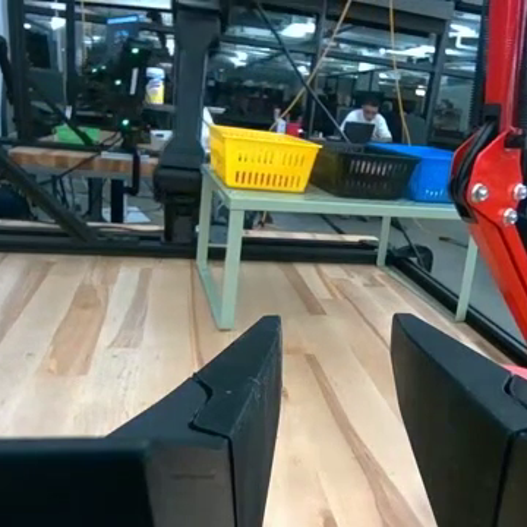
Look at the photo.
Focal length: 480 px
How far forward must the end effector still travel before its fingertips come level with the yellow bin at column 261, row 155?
42.8 cm
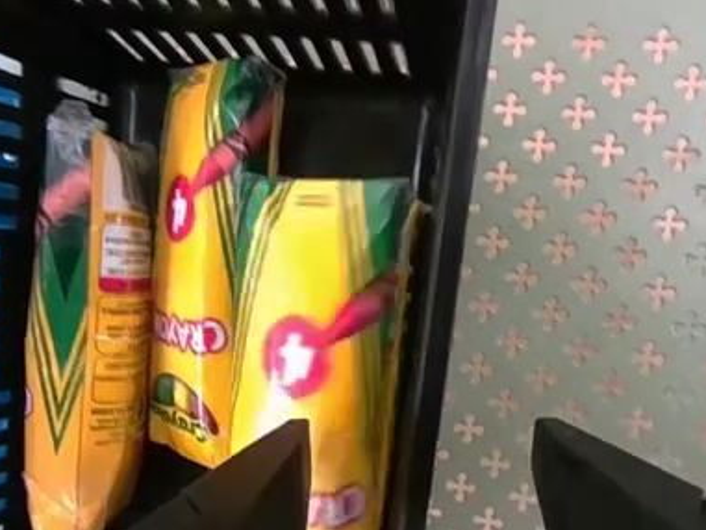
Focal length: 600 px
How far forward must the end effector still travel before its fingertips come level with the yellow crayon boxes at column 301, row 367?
0.8 cm
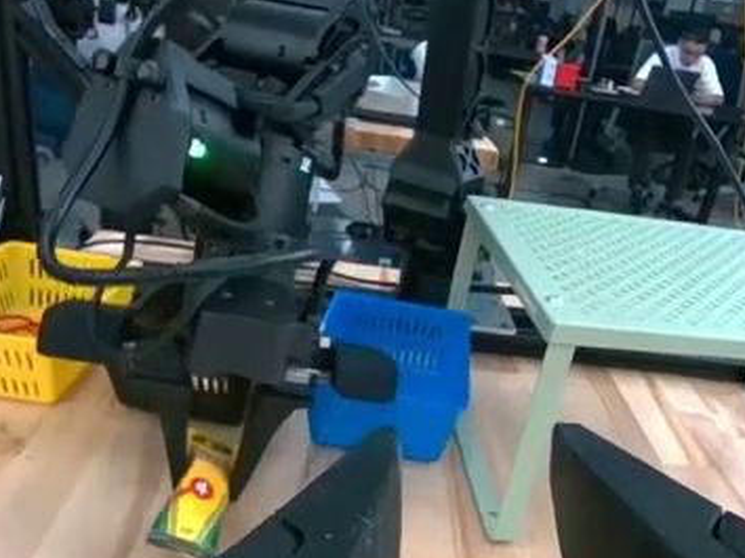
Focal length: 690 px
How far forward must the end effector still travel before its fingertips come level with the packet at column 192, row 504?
21.6 cm
